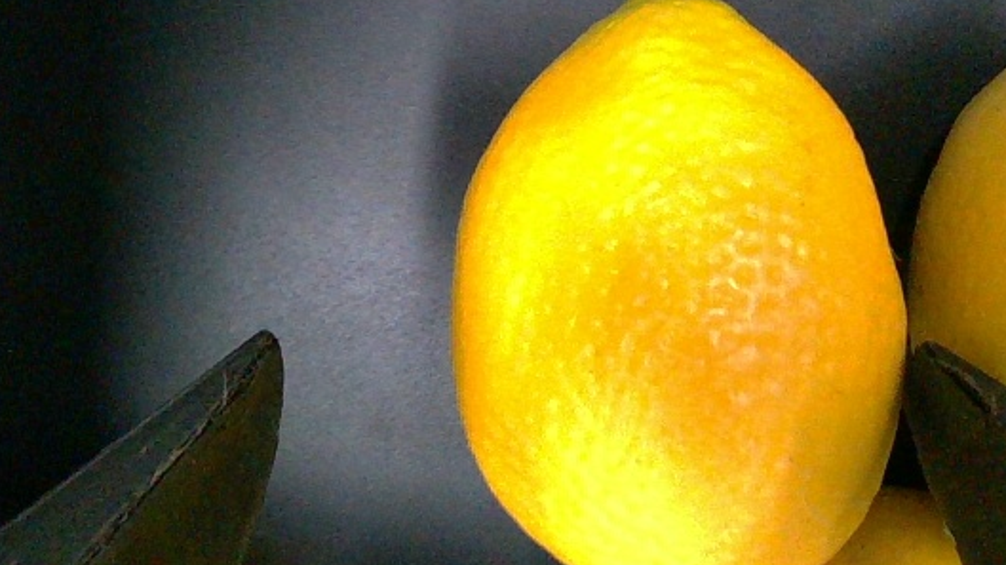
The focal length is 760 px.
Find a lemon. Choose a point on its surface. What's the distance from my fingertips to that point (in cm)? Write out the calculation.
Where the fingertips would meet: at (590, 365), depth: about 10.0 cm
Lemon: at (683, 282), depth: about 8.1 cm
Forward = object depth - fingertip depth = 8.1 - 10.0 = -1.9 cm
Right of the fingertips: about 0.8 cm
Down from the fingertips: about -1.3 cm
Total distance = sqrt(forward^2 + right^2 + down^2) = sqrt((-1.9)^2 + 0.8^2 + (-1.3)^2) = 2.4 cm
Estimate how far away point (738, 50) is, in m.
0.091
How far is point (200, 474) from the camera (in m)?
0.078
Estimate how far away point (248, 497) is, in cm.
8.9
